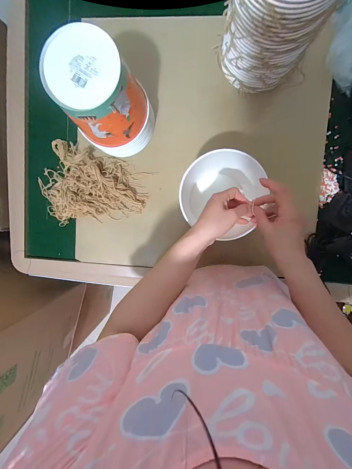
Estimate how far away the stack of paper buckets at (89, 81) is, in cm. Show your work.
Endpoints: (56, 29), (134, 154)
Physical span: about 29.3 cm
Span in pixels = sqrt((134 - 56)^2 + (154 - 29)^2) = 147 px
Focal length: about 220 px
Distance from the camera = focal length * physical span / span in pixels = 220 * 29.3 / 147 = 43.9 cm
